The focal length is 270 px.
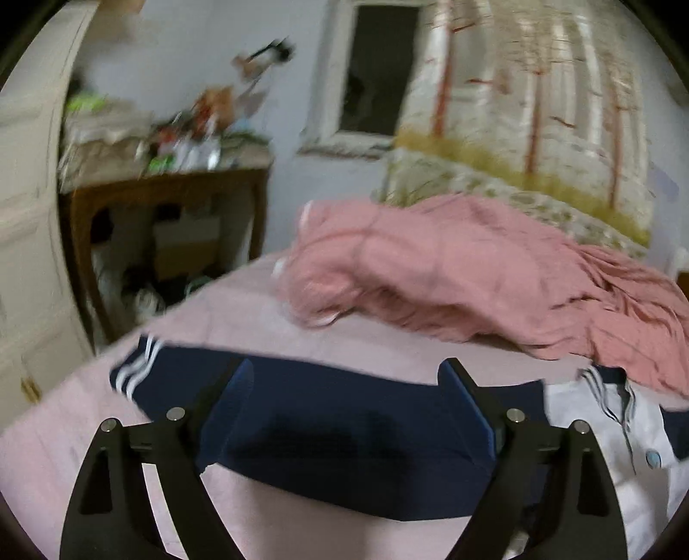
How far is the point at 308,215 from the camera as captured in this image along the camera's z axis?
466 millimetres

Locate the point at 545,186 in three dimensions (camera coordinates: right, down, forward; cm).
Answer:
(78.4, -39.1, 74.2)

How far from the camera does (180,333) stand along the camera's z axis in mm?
338

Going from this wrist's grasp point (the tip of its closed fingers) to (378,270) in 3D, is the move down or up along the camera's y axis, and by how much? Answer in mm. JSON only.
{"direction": "up", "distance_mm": 58}

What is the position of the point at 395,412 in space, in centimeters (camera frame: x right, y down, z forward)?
(5.5, 13.0, 25.1)

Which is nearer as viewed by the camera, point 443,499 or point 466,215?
point 443,499

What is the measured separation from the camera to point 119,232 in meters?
0.851

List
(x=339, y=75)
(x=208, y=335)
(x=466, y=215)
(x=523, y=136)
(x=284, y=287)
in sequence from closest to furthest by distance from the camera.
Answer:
(x=208, y=335)
(x=284, y=287)
(x=466, y=215)
(x=523, y=136)
(x=339, y=75)

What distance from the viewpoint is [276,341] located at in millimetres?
368

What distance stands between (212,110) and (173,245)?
2.113ft

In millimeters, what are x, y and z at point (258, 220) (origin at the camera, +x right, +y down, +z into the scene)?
(-403, -323, 1199)

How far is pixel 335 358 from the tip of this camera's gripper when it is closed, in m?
0.232

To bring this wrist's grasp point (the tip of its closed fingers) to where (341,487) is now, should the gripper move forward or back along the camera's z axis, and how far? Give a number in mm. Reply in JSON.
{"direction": "forward", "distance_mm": 51}

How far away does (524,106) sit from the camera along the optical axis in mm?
696

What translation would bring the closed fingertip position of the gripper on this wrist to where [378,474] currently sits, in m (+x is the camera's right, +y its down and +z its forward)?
(0.033, 0.133, 0.063)

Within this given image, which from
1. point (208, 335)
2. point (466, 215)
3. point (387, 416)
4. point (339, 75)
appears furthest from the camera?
point (339, 75)

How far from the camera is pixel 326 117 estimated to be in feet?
3.695

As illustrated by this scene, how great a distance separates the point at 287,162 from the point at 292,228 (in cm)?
32.2

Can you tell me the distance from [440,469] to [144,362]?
34.5cm

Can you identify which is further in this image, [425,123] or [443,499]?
[425,123]

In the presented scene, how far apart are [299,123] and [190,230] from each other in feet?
2.304

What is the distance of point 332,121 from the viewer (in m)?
1.135

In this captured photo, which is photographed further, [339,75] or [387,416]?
[339,75]

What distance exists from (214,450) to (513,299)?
43.7 cm

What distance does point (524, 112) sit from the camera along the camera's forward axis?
706 mm

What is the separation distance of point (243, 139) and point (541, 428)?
121.5 cm

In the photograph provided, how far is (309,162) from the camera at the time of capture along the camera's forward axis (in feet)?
3.577
